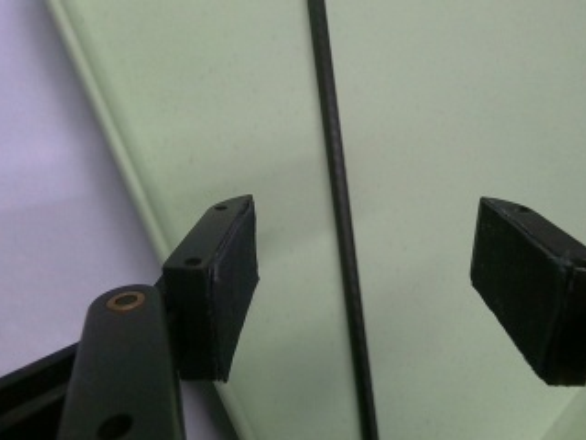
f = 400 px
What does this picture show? A thin black rod lies across a pale green surface between the two black fingers of a gripper.
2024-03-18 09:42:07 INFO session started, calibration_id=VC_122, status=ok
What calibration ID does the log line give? VC_122
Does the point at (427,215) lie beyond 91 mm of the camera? Yes
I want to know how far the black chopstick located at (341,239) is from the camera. ~140 mm
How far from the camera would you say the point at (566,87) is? ~238 mm
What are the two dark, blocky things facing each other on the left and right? Gripper fingers
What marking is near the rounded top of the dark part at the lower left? It has a brownish, copper-coloured ring around a hole.
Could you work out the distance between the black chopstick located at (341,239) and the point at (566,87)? ~206 mm
